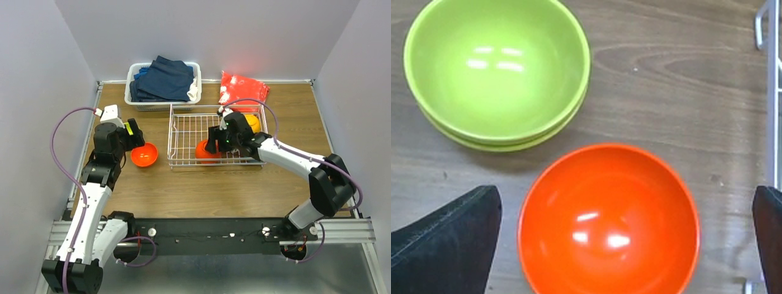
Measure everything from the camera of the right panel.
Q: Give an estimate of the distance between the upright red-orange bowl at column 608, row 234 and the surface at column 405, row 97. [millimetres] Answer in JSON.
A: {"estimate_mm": 177}
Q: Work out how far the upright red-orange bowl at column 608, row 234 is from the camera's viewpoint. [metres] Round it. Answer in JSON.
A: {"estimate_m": 0.34}
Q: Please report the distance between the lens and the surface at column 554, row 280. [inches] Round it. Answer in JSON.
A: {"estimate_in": 12}
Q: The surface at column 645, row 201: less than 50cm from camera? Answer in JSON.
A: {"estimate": true}
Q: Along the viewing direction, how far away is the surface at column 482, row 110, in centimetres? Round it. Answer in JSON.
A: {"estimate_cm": 36}
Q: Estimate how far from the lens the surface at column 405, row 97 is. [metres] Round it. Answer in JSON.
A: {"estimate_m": 0.38}
